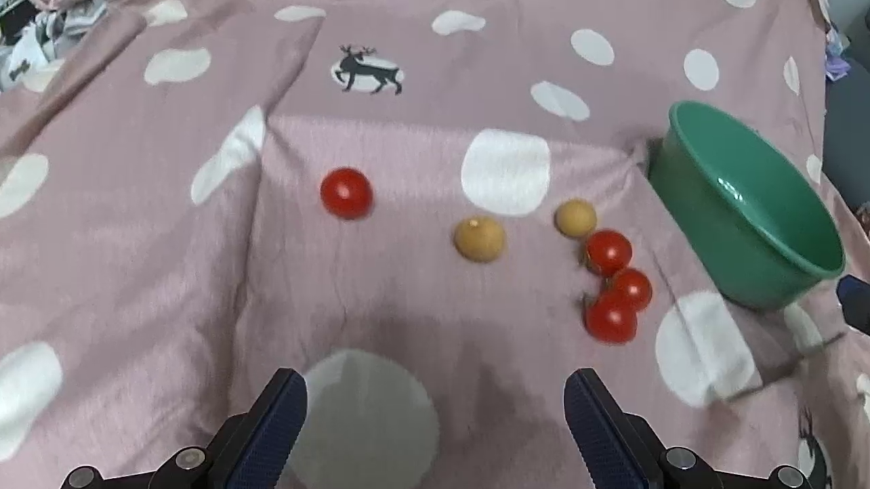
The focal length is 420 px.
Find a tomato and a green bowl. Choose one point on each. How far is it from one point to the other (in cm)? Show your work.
Tomato: pixel (345, 189), depth: about 22.6 cm
Green bowl: pixel (793, 238), depth: about 30.7 cm
Offset across the image: about 40.9 cm
Depth offset = 30.7 - 22.6 = 8.1 cm
Total distance = sqrt(offset across the image^2 + depth offset^2) = sqrt(40.9^2 + 8.1^2) = 41.7 cm
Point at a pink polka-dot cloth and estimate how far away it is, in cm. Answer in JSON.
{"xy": [122, 244], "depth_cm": 18.9}
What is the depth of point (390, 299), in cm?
21.1
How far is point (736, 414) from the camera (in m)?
0.169
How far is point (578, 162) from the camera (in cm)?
29.5
